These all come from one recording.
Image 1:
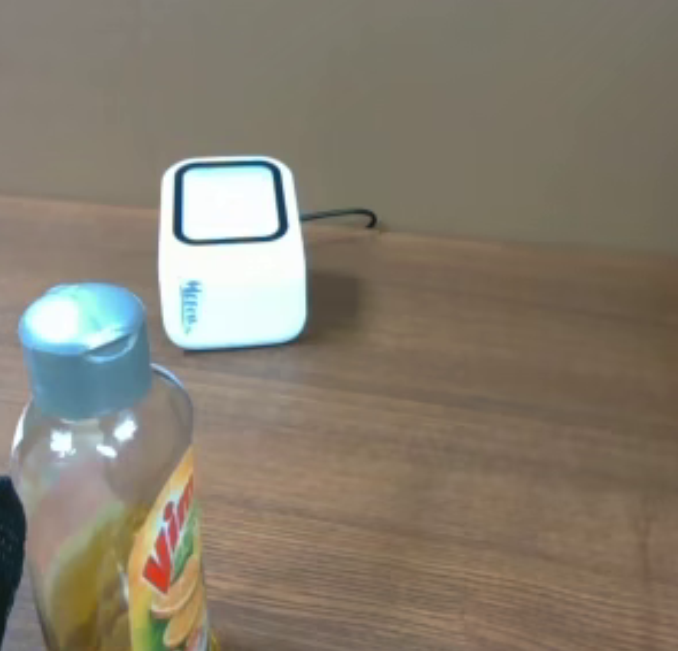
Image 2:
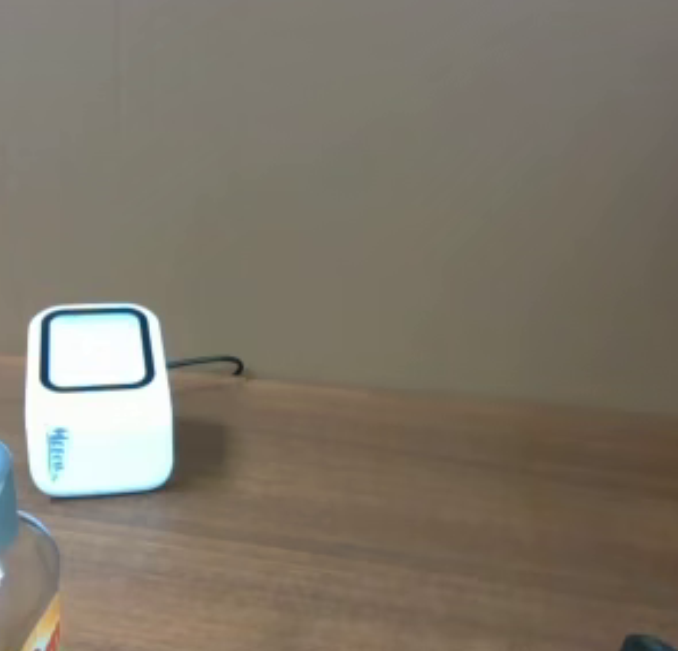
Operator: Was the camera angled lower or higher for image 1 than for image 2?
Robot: lower
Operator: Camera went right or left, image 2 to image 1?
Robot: left
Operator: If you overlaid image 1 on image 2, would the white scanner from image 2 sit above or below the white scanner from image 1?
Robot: below
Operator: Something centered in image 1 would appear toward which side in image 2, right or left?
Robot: left
